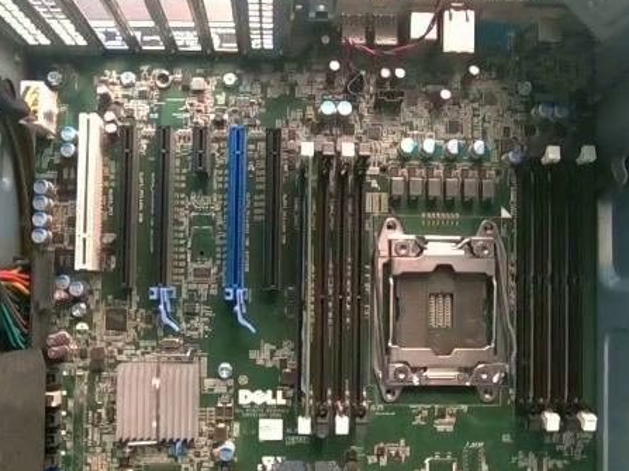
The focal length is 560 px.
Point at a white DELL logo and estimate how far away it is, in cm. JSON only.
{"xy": [262, 397], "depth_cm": 31.5}
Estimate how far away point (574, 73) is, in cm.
32.6
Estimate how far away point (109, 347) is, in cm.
31.5
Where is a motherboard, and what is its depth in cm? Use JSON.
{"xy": [287, 239], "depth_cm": 31.9}
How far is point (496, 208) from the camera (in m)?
0.322
